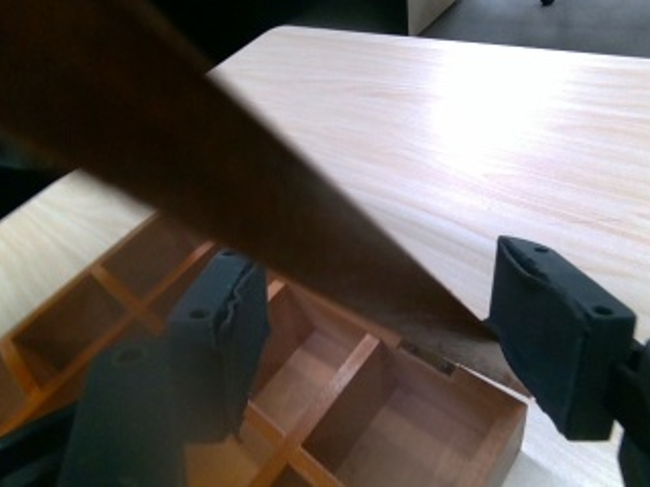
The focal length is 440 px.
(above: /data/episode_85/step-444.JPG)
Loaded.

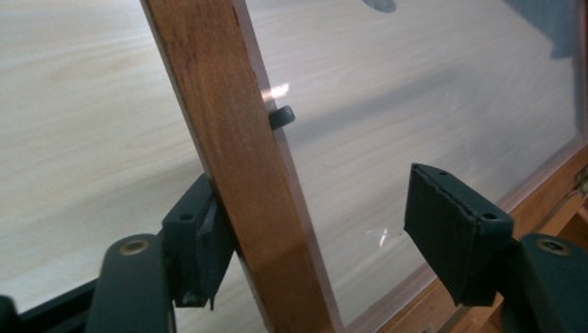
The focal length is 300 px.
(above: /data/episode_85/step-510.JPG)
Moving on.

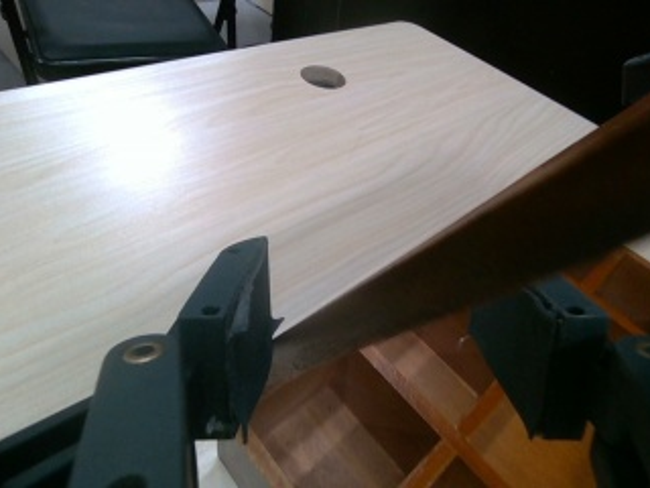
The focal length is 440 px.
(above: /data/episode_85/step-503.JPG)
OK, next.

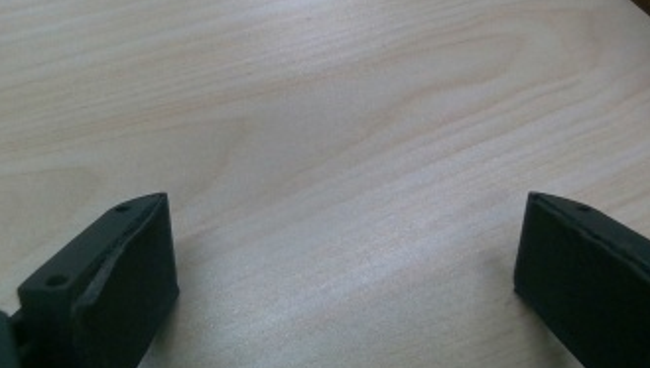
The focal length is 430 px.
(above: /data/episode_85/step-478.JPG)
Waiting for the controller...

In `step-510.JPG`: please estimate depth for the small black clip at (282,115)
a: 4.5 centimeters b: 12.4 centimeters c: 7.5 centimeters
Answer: c
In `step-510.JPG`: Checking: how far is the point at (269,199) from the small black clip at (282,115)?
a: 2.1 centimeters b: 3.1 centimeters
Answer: a
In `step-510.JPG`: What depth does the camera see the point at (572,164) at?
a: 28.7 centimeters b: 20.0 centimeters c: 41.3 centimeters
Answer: b
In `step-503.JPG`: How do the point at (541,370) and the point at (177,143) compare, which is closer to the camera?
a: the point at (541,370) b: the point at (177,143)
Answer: a
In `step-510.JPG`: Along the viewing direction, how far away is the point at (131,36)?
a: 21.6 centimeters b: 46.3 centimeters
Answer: a
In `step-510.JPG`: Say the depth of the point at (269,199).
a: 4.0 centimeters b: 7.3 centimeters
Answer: b
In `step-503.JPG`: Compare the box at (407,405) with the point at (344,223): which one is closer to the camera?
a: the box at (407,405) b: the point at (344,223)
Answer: a
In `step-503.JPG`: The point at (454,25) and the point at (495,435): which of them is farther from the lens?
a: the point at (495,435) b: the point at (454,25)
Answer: b
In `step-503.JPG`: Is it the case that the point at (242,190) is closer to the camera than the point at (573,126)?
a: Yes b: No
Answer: a
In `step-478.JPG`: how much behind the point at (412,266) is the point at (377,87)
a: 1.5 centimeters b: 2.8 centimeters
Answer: b
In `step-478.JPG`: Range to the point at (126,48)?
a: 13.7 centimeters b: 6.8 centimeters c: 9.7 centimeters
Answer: a
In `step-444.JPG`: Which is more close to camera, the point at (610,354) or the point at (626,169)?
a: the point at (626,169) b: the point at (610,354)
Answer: b
